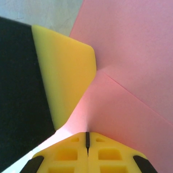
Prompt: Tell me the sideways offset of the paper at (145, 54) relative to the end effector.
Response: It comes to 2.6 centimeters right.

